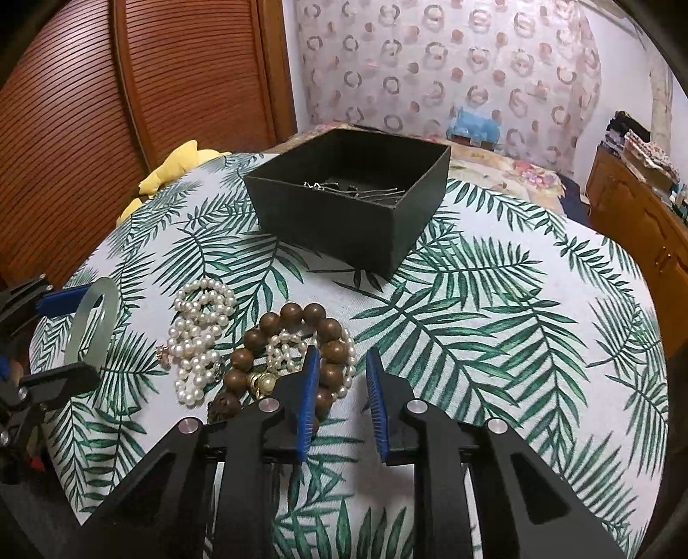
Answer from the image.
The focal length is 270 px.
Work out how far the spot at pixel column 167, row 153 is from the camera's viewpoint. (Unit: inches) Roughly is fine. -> 29 inches
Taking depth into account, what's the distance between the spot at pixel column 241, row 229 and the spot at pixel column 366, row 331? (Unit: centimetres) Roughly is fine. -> 16 centimetres
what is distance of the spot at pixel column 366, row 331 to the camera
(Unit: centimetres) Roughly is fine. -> 15 centimetres
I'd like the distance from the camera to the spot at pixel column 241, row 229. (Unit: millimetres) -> 234 millimetres
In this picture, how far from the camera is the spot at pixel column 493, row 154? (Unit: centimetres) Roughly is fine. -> 104 centimetres
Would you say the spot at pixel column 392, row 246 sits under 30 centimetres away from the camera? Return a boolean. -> True
